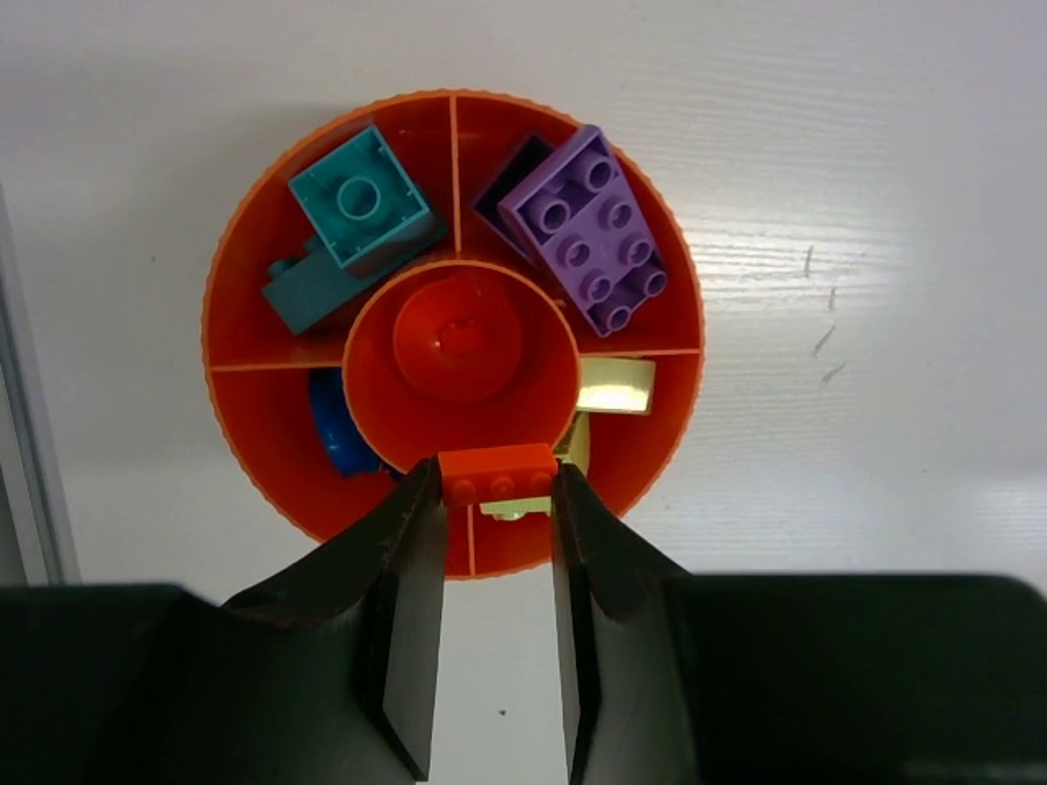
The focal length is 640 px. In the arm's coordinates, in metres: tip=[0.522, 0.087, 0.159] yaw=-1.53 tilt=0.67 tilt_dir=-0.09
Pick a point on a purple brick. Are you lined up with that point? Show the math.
Purple brick: pixel (573, 213)
Where the gripper would land if it went straight down: (500, 472)
Gap right in the picture ~ 0.023 m
Gap up in the picture ~ 0.061 m
Picture right, in the arm's axes = (cos(yaw), sin(yaw)) = (cos(-1.53), sin(-1.53)) = (0.041, -0.999)
Picture up, in the arm's axes = (-sin(yaw), cos(yaw)) = (0.999, 0.041)
Move = gap right * picture right + gap up * picture up = 0.023 * (0.041, -0.999) + 0.061 * (0.999, 0.041) = (0.062, -0.020) m
Target = tip + move = (0.522, 0.087) + (0.062, -0.020) = (0.584, 0.067) m
Distance to move = sqrt(0.062**2 + (-0.020)**2) = 0.065 m
Lined up (within 0.02 m)? 0.065 >= 0.02, so no
